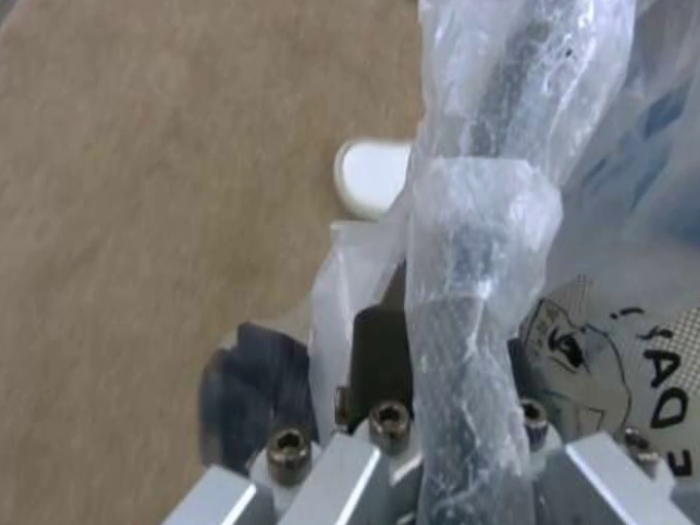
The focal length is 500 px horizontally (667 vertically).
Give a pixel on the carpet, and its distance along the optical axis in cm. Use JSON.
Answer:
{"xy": [90, 238], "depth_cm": 46.4}

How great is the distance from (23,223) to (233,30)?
0.272 m

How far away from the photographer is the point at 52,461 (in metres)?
0.388

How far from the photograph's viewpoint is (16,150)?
483 millimetres

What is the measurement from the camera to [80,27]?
551mm

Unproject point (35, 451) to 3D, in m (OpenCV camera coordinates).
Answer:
(-0.241, 0.109, 0.388)

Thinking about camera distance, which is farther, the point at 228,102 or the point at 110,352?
the point at 228,102

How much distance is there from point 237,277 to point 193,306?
0.045 m

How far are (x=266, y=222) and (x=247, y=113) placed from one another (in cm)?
10.5

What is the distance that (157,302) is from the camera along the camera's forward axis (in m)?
0.454

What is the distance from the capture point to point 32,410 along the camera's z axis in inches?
15.71

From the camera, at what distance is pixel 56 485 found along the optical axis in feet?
1.255

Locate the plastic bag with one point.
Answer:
(492, 135)

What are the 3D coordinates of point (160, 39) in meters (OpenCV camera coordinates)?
(-0.205, -0.182, 0.567)

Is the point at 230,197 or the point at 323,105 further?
the point at 323,105

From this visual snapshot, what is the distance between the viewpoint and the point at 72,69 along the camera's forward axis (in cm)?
52.9

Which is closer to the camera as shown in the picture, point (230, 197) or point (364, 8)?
point (230, 197)

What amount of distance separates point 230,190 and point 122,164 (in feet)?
0.336

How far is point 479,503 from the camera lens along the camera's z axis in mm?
91
